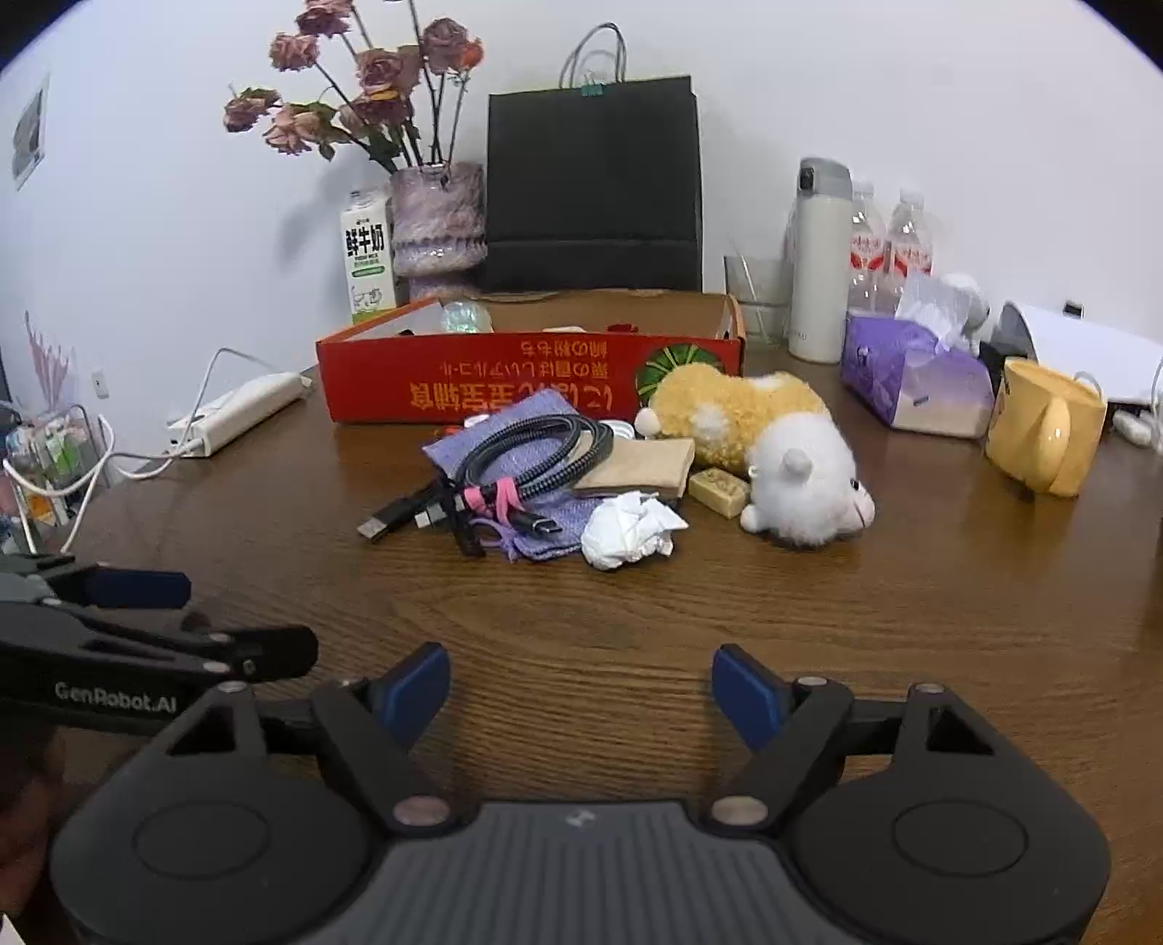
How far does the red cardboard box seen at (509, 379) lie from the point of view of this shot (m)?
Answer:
About 0.358m.
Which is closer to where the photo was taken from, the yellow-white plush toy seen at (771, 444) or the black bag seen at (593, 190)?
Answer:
Pretty sure it's the yellow-white plush toy.
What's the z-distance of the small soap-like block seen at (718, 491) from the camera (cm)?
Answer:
27.3cm from the camera.
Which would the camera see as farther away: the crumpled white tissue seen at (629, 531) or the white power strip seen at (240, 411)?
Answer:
The white power strip, it's more distant.
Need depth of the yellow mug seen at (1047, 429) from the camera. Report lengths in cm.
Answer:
Roughly 24.3cm.
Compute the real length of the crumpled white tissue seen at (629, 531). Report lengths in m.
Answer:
I'd say 0.044m.
